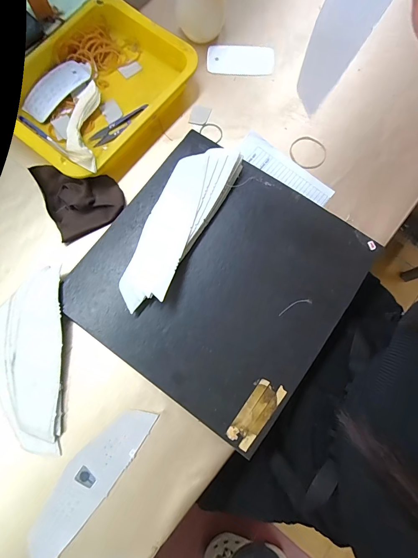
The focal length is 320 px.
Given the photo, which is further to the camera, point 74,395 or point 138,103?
point 138,103

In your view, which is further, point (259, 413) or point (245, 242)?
point (245, 242)

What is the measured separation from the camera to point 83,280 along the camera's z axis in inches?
15.42

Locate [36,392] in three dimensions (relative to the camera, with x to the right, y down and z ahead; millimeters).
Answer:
(-207, 136, 378)

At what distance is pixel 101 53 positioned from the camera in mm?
480

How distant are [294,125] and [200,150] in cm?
15.6

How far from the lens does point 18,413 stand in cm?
37.8

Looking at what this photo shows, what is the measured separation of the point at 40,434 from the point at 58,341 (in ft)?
0.355

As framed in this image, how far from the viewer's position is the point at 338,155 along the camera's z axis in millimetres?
470

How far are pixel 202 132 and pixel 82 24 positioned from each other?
237 millimetres

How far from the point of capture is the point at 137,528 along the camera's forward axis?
14.11 inches

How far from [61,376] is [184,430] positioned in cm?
16.2

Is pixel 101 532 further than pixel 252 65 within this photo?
No

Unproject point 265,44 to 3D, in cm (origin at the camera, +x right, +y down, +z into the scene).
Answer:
(8.9, -36.8, 49.6)

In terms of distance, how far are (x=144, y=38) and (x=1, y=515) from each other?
2.126 ft

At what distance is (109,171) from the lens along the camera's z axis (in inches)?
17.65

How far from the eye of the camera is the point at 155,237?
1.252 feet

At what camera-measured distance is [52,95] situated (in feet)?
1.499

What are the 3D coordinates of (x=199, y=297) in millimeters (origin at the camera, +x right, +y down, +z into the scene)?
(-12, 22, 389)

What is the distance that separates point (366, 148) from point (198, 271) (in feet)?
1.048

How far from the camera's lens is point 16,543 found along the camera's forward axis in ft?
1.148
